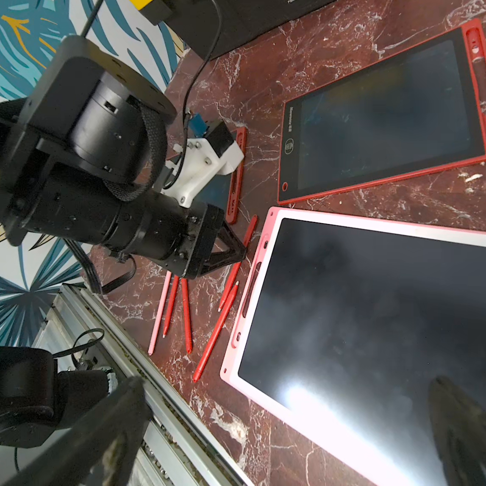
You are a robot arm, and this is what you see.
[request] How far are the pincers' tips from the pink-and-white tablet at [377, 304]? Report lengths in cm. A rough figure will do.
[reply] It's 17 cm.
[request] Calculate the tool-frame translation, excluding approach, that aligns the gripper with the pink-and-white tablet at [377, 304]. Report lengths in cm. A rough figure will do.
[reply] Move the gripper 8 cm to the right and 8 cm down.
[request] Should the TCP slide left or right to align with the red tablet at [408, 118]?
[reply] Right, judging by the image.
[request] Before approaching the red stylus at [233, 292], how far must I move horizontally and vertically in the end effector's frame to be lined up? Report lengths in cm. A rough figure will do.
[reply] Aligning the claw with the red stylus at [233, 292] in gripper coordinates takes 6 cm to the left and 13 cm down.
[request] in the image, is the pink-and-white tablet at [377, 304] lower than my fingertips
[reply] No.
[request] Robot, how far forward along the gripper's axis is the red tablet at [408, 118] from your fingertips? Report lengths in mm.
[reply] The red tablet at [408, 118] is 238 mm ahead.
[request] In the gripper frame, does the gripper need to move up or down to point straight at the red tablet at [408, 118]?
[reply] In the gripper frame, the vertical direction toward the red tablet at [408, 118] is up.
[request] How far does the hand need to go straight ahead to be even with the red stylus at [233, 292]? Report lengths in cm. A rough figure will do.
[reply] That'd be 21 cm.
